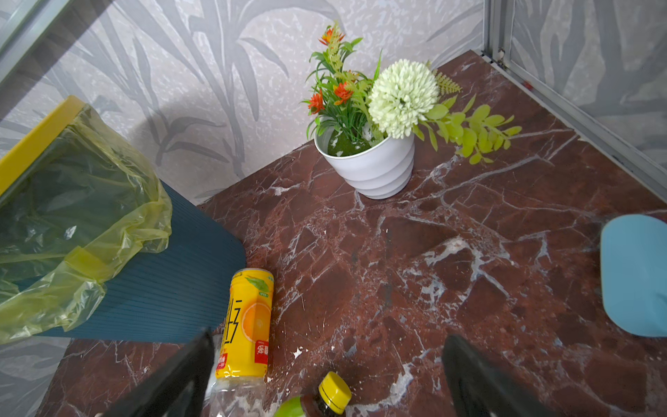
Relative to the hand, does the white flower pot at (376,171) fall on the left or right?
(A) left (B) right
B
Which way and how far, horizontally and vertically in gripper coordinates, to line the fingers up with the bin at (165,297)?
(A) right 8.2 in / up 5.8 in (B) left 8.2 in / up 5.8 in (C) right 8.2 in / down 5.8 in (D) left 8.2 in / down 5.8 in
D
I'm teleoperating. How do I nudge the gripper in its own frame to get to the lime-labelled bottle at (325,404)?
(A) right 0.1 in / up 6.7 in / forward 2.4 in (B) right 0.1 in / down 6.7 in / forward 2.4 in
B
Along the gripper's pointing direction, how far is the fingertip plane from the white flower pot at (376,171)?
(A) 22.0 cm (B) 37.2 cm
A
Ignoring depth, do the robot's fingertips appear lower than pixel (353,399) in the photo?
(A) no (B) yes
A
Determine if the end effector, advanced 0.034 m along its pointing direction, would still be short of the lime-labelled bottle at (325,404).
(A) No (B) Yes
B
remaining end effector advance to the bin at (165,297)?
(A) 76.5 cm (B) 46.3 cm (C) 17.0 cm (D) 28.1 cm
C
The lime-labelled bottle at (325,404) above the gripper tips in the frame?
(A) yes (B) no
B
